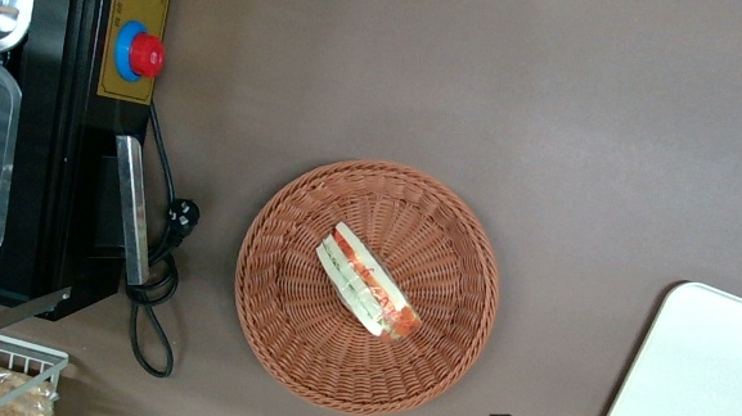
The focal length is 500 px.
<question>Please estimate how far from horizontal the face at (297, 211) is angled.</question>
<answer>about 55 degrees</answer>
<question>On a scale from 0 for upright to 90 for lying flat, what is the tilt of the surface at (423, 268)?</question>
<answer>about 89 degrees</answer>
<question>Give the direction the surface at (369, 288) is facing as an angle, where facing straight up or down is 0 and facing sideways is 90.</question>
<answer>about 45 degrees</answer>
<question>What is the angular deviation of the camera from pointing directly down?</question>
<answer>about 7 degrees</answer>
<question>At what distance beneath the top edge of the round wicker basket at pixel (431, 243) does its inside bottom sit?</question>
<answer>about 4.4 cm</answer>
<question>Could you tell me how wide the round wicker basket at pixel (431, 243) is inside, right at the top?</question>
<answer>about 27.4 cm</answer>
